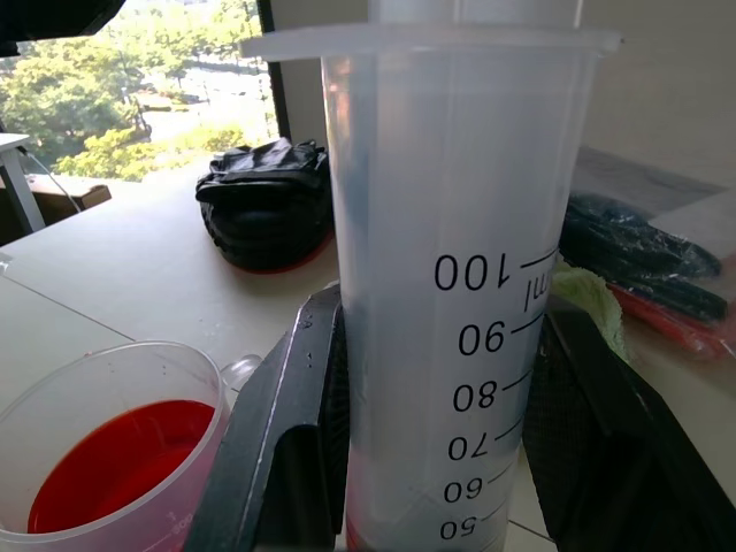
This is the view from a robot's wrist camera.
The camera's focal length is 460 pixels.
far object point (224, 162) vs point (531, 447)	point (224, 162)
far object point (174, 397) vs point (531, 321)	point (174, 397)
camera depth of point (361, 194) (centimeters)	6.2
estimated depth of point (488, 395) (centimeters)	7.1
point (554, 346) distance from viewpoint (centimeters)	7.0
point (554, 346) / point (488, 395) distance (centimeters)	1.3
